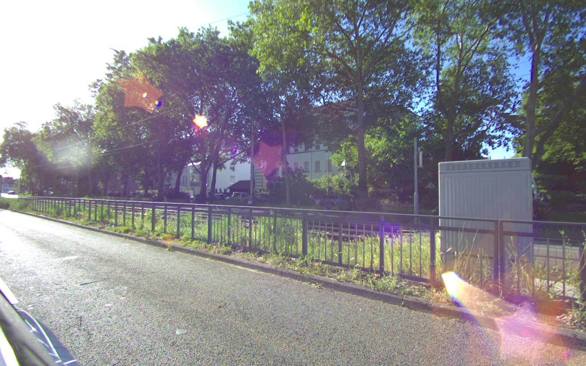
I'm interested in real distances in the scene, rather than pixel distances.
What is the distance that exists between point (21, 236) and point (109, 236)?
324 cm

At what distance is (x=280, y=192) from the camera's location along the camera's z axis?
29.9 meters

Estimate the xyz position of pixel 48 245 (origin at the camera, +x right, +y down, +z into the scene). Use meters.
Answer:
(-6.58, 1.63, 8.24)

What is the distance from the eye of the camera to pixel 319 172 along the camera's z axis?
1963 inches

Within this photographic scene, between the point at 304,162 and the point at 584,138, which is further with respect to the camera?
the point at 304,162

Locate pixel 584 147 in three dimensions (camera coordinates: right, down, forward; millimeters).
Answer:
(30020, -3535, 32054)

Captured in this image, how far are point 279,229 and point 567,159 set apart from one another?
39.9 m

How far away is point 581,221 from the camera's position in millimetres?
3091

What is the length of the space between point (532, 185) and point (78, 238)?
1117 cm

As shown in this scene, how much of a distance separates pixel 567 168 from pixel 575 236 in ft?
134

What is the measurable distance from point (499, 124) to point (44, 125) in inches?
2748

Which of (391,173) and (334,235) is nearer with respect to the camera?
(334,235)

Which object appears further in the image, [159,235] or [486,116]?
[486,116]

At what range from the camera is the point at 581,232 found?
311 centimetres

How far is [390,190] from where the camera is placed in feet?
139

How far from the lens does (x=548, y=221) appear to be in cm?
326

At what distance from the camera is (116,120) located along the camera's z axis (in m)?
31.8

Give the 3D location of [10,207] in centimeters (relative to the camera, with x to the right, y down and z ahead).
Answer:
(-2006, 169, 2168)

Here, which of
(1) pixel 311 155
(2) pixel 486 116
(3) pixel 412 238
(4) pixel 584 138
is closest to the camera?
(3) pixel 412 238

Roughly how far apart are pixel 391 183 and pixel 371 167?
3132 mm

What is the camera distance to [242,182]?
65485 mm

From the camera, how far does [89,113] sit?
2478 inches

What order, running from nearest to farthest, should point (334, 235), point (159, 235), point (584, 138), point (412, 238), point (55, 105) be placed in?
point (159, 235)
point (412, 238)
point (334, 235)
point (584, 138)
point (55, 105)
